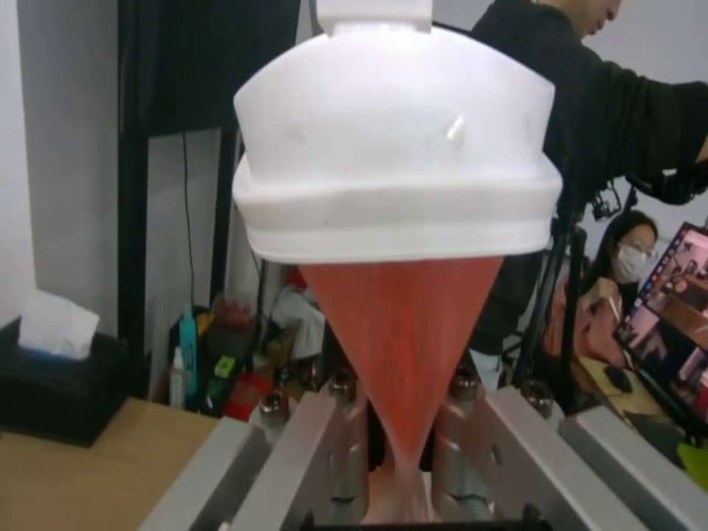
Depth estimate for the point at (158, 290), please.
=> It's roughly 107.0 centimetres from the lens.
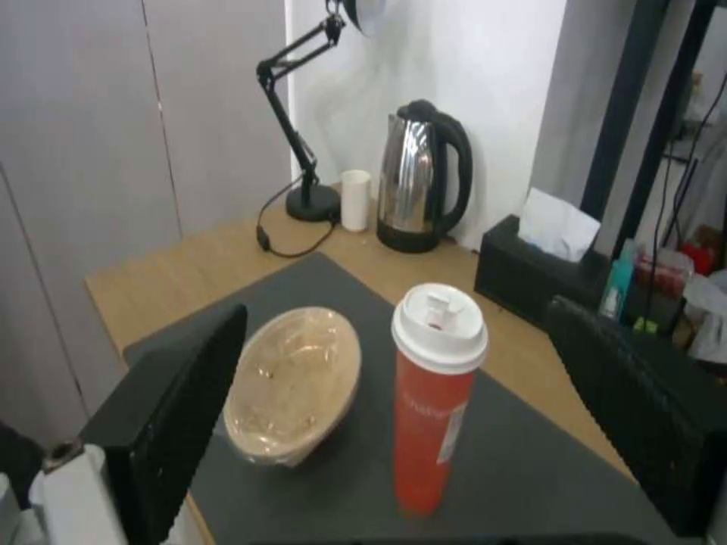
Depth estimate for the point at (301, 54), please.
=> It's roughly 111.9 centimetres from the lens.
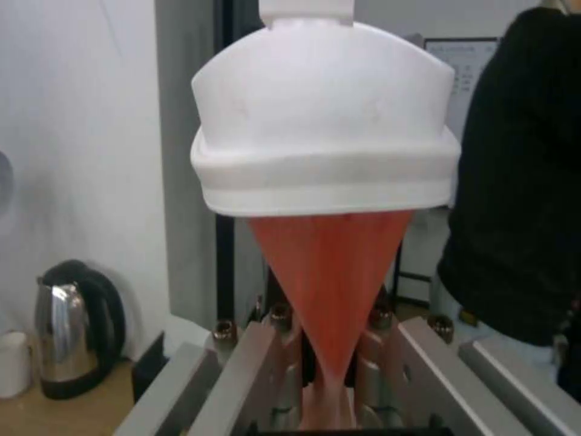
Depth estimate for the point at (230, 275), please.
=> It's roughly 83.0 centimetres from the lens.
